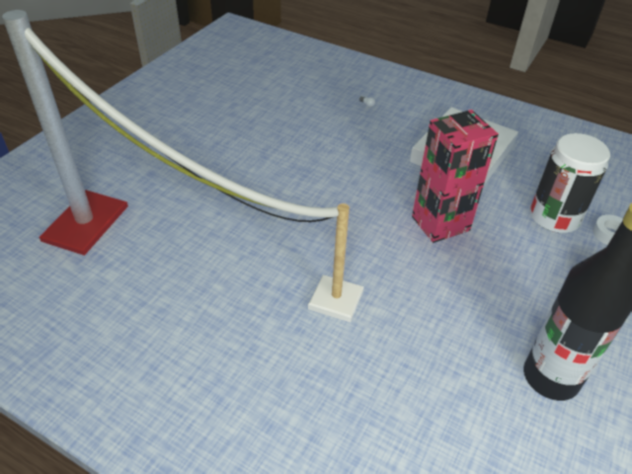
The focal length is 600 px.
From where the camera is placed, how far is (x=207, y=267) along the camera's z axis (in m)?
0.927

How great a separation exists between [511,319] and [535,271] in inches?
4.41

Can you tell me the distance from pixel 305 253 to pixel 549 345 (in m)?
0.387

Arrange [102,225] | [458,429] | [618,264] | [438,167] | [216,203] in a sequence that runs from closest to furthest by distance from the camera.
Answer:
[618,264], [458,429], [438,167], [102,225], [216,203]

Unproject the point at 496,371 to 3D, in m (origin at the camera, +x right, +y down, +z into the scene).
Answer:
(0.242, 0.181, 0.809)

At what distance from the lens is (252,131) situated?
1177 mm

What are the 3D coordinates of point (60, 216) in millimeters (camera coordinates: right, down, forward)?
(-413, -33, 975)

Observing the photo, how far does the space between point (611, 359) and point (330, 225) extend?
0.459 metres

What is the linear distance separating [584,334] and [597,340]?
1.8 cm

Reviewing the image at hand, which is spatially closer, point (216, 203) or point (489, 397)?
point (489, 397)

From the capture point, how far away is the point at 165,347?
0.823 meters

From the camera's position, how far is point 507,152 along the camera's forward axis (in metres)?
1.133

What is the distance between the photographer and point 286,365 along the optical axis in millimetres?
807

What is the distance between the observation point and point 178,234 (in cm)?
97.5

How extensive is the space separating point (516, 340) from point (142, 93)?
2.916 ft

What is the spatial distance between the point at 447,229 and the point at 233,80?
61.4cm

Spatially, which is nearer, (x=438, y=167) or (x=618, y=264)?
(x=618, y=264)

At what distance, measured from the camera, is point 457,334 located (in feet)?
2.790

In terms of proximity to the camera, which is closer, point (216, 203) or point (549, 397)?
point (549, 397)

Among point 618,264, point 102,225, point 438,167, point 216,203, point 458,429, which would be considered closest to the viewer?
point 618,264

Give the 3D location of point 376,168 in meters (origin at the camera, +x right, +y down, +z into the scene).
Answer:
(0.112, -0.126, 1.107)

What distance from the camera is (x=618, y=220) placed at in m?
0.996

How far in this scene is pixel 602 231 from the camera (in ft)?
3.206
